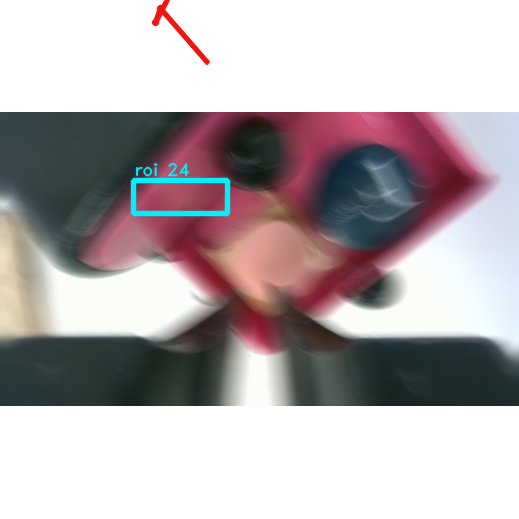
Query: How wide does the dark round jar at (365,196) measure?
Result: The estimated width of the dark round jar at (365,196) is 2.5 in.
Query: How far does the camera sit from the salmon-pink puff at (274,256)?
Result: Along the camera's viewing axis, the salmon-pink puff at (274,256) is 6.9 in out.
